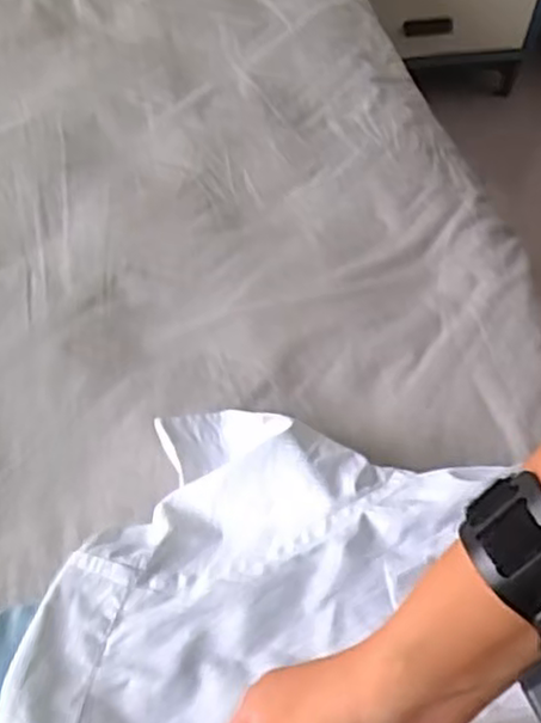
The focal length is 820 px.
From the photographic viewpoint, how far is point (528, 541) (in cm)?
28.2

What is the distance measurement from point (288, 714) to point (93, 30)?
0.882 meters

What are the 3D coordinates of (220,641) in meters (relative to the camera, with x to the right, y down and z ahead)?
(-0.027, 0.152, 0.463)

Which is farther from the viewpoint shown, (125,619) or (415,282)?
(415,282)

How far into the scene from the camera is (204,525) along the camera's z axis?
1.705ft

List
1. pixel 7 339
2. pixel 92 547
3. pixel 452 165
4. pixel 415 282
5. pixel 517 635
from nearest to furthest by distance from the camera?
pixel 517 635
pixel 92 547
pixel 7 339
pixel 415 282
pixel 452 165

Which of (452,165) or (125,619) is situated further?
(452,165)

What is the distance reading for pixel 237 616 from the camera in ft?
1.538

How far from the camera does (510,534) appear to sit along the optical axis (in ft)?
0.939

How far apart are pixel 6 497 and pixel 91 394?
10.1 centimetres

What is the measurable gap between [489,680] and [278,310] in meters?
0.433

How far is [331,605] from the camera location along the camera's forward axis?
48.1 cm

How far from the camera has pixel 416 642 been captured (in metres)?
0.303

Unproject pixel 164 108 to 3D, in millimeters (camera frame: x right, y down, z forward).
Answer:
(-116, -278, 889)

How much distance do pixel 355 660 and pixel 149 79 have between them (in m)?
0.756

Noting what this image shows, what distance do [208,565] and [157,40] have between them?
708 millimetres

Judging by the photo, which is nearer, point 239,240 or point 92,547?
point 92,547

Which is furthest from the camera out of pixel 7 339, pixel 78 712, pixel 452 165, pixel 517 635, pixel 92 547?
pixel 452 165

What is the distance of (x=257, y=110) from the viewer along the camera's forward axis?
2.887ft

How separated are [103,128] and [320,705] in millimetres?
699

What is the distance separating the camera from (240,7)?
102.0cm

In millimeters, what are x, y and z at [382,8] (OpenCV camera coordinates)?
(218, -683, 1549)

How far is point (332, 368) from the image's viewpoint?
2.213 ft
